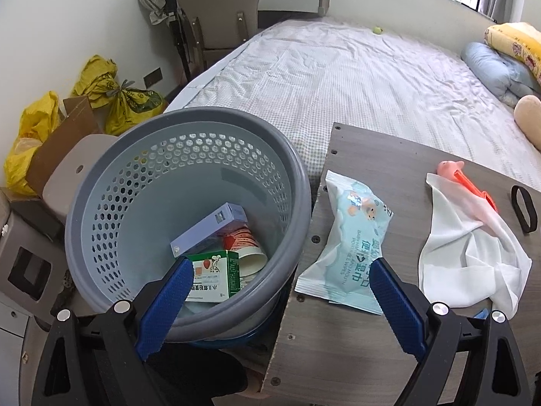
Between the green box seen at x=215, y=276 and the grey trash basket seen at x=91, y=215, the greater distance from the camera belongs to the green box.
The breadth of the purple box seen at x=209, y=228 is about 42 mm.
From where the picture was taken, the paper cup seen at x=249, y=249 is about 375 mm away.
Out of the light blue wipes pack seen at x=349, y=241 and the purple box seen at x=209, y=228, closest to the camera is the light blue wipes pack.
